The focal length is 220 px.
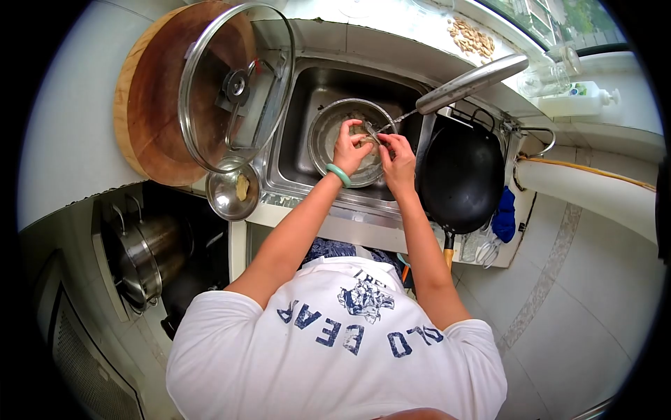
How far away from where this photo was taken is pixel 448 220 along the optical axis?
60.1 cm

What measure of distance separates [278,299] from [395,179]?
0.314 m

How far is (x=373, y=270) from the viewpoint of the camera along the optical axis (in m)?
0.385

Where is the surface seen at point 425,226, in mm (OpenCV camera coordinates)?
(162, 33, 412)

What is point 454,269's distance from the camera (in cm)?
111.8

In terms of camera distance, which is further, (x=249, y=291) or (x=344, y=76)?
(x=344, y=76)

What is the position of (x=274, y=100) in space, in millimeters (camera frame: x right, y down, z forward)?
(-191, -292, 499)

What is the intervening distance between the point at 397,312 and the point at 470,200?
20.66 inches

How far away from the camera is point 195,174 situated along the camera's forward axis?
37.2 centimetres

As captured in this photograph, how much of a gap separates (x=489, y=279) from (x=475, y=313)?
17.5cm

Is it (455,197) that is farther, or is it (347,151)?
(455,197)

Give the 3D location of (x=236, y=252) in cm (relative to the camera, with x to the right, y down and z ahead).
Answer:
(-35.9, 14.1, 62.9)

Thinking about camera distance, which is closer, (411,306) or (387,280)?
(411,306)

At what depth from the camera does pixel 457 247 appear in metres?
0.635

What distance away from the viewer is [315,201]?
0.410 m

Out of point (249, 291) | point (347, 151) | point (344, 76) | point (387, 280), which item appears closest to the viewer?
point (249, 291)

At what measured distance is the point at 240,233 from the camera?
61.0cm

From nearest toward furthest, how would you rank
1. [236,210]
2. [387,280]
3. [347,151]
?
[387,280], [347,151], [236,210]

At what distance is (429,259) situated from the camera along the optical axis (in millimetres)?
404

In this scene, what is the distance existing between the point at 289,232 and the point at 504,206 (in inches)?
25.57

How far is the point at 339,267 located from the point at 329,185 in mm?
159

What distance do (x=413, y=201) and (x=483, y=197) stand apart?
1.188ft

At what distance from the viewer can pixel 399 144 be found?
42.4 centimetres
